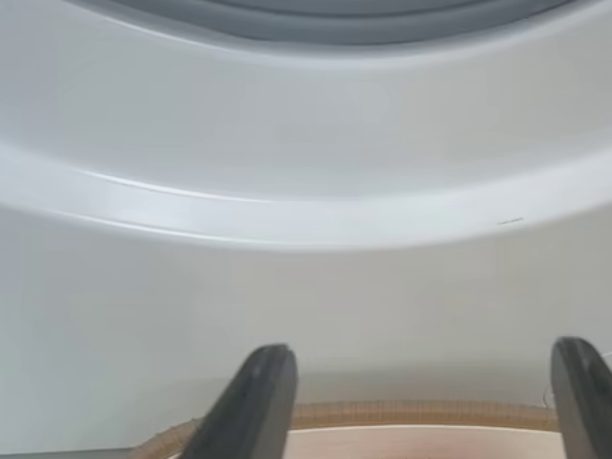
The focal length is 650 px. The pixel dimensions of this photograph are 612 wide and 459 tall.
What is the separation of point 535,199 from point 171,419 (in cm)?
24.8

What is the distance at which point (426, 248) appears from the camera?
0.264 meters

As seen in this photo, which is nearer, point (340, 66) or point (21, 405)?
point (340, 66)

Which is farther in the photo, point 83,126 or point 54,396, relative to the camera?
point 54,396

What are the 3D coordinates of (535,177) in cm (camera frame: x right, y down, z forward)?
(9.2, -2.1, 25.1)

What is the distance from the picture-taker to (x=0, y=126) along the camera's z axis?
0.244m

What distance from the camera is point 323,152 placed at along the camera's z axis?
0.824 feet

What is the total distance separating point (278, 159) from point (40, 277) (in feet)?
0.356

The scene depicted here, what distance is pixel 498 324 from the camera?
12.28 inches

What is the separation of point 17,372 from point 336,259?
176mm

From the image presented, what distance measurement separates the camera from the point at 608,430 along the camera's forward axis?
75mm

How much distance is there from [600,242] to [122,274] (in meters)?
0.201

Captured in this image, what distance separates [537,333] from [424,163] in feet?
0.425

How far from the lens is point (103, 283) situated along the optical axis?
28.4cm

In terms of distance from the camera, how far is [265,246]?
10.45 inches

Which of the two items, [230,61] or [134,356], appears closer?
[230,61]

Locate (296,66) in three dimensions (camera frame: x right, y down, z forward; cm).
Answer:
(-0.2, -5.4, 22.7)

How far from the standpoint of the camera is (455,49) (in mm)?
220

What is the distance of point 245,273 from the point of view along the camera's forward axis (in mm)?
280

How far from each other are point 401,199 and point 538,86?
7.0 centimetres

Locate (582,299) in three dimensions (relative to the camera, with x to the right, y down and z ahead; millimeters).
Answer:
(134, 34, 296)
